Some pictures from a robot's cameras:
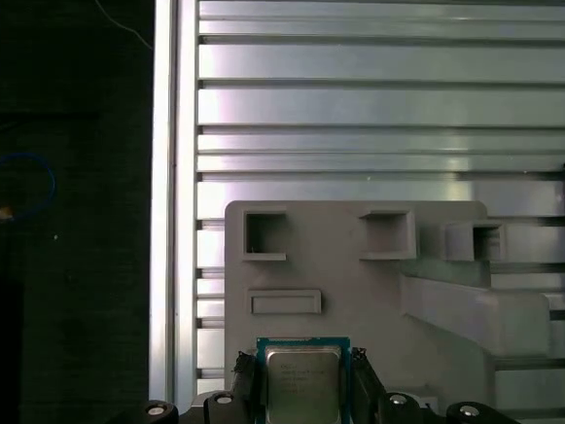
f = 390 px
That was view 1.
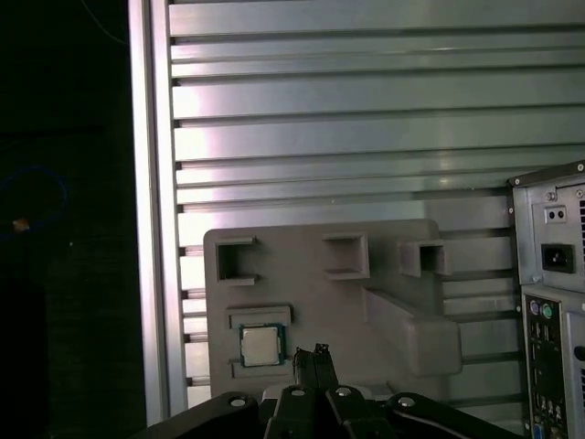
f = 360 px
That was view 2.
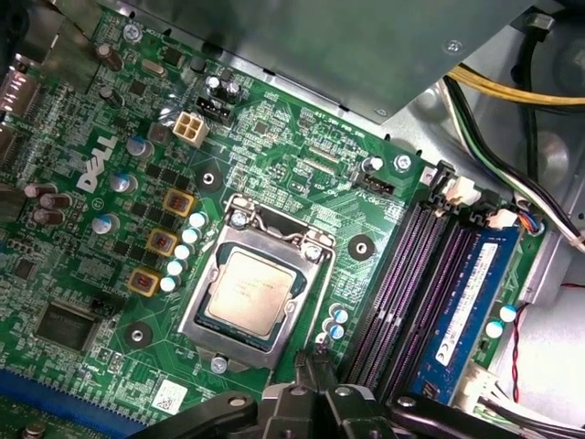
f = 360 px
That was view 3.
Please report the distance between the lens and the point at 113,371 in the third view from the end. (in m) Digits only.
1.106
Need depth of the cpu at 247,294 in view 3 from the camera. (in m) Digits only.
0.156
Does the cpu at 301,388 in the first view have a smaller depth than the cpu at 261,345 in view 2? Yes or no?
Yes.
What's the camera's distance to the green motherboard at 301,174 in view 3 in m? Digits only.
0.164
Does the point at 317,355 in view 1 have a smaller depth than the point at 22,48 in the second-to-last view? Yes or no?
Yes.
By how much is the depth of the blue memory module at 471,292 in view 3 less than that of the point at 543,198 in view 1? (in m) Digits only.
0.183
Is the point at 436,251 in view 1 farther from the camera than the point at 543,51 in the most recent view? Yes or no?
Yes.
